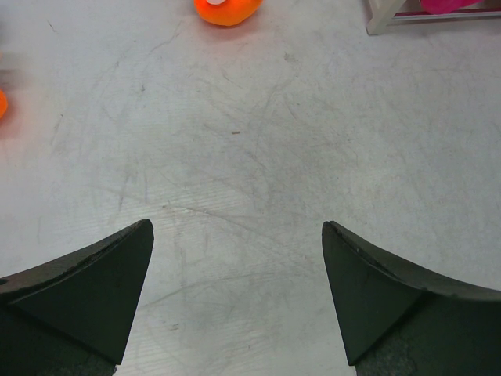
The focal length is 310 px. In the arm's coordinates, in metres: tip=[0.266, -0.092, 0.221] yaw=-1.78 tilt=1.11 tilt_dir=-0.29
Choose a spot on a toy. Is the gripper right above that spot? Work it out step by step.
Toy: at (218, 12)
Going straight down, the gripper lands at: (218, 245)
Offset right in the image ≈ -0.011 m
Offset up in the image ≈ 0.263 m
Image right, in the arm's axes = (cos(yaw), sin(yaw)) = (cos(-1.78), sin(-1.78)) = (-0.208, -0.978)
Image up, in the arm's axes = (-sin(yaw), cos(yaw)) = (0.978, -0.208)
Move = offset right · image right + offset up · image up = -0.011 · (-0.208, -0.978) + 0.263 · (0.978, -0.208) = (0.260, -0.044) m
New position = tip + move = (0.266, -0.092) + (0.260, -0.044) = (0.526, -0.136) m
Distance to move = √(0.260² + (-0.044)²) = 0.264 m
Lined up (within 0.02 m)? 0.264 ≥ 0.02, so no
